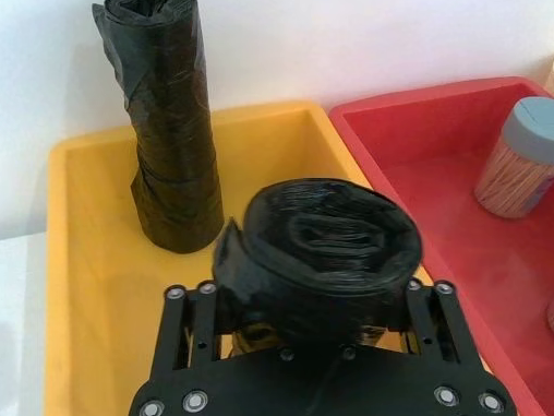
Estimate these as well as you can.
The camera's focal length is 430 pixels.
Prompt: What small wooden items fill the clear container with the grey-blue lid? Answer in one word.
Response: Toothpicks

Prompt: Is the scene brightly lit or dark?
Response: Brightly lit

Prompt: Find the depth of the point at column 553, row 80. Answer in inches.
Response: The depth of the point at column 553, row 80 is 13.8 in.

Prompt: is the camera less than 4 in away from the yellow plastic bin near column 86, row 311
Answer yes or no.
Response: no

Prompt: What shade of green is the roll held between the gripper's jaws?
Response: It's black, not green

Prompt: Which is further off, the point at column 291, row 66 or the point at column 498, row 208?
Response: Of the point at column 291, row 66 and the point at column 498, row 208, the more distant from the viewpoint is the point at column 498, row 208.

